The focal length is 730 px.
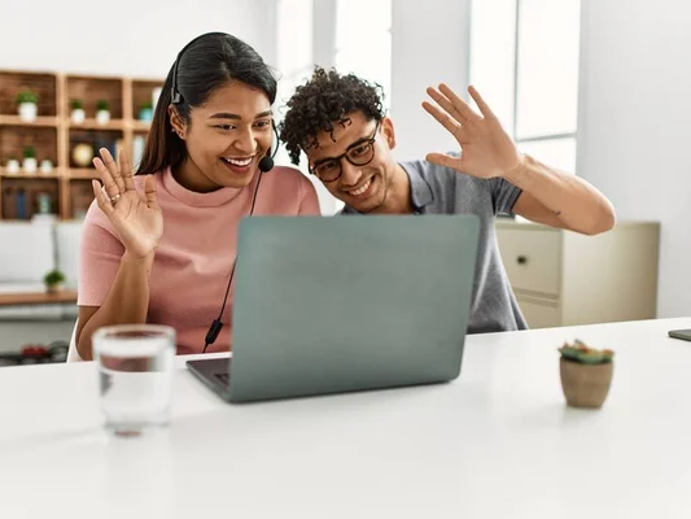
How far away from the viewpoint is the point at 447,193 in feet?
5.33

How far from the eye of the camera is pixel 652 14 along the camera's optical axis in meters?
2.68

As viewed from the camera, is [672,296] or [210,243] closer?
[210,243]

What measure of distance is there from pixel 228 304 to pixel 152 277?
160 mm

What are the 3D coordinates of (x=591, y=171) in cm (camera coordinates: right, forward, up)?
(100, 298, 35)

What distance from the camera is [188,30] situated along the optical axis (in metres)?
6.15

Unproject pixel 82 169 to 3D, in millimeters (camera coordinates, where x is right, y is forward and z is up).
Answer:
(-2127, 5883, 728)

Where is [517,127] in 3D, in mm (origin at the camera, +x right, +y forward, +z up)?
(819, 3493, 625)

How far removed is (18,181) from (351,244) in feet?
18.9

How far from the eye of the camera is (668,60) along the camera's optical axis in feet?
8.60

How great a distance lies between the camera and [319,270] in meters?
0.79

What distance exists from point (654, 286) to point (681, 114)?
0.62m

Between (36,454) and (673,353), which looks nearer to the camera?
(36,454)

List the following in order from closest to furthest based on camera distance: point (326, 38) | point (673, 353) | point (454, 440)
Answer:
point (454, 440), point (673, 353), point (326, 38)

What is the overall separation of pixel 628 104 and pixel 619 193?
34cm

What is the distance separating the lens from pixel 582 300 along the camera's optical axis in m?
2.67

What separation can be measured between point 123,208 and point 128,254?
0.29 ft

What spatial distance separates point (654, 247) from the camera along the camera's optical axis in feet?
8.86

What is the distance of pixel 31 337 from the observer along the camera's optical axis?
417 centimetres

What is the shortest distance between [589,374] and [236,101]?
917mm

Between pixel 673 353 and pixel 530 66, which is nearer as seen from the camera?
pixel 673 353

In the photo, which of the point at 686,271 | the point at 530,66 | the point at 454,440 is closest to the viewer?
the point at 454,440

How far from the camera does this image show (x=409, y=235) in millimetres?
822
